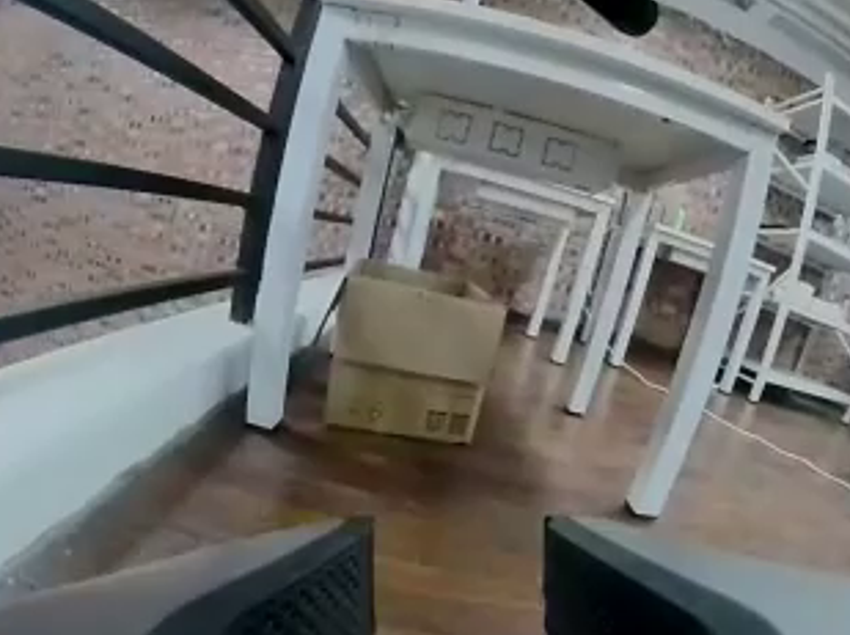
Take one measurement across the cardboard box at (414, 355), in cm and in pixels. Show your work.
Physical size ≈ 29.2 cm
Edges: (333, 342), (493, 368)
Apparent size = √((493 - 333)² + (368 - 342)²) = 162 px
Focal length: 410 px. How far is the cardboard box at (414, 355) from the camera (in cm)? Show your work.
Distance from the camera = focal length · physical size / apparent size = 410 · 29.2 / 162 = 73.9 cm
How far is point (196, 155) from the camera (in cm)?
226.8
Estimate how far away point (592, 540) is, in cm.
8.0
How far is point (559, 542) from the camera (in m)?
0.09
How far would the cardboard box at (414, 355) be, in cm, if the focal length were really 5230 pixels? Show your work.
Distance from the camera = focal length · physical size / apparent size = 5230 · 29.2 / 162 = 942.7 cm
